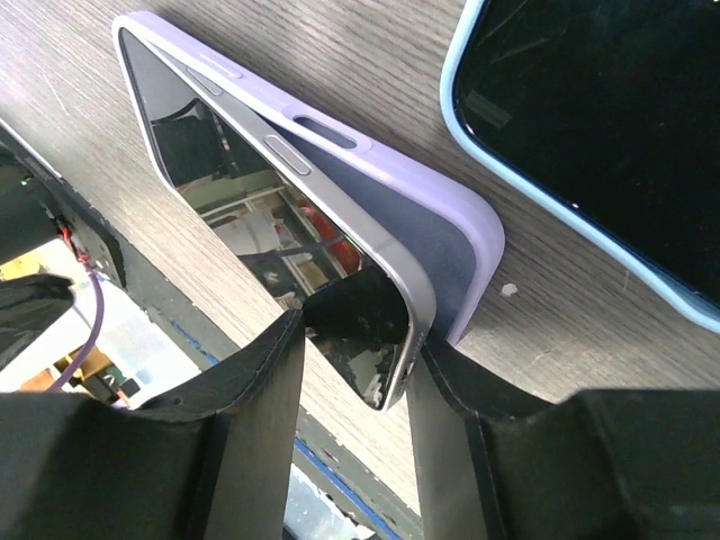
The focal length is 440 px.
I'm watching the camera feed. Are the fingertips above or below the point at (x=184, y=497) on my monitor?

above

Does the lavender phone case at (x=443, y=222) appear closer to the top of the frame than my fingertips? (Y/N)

Y

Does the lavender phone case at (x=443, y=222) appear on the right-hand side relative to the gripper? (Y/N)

Y

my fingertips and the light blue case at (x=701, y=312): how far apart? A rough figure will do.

0.10 m

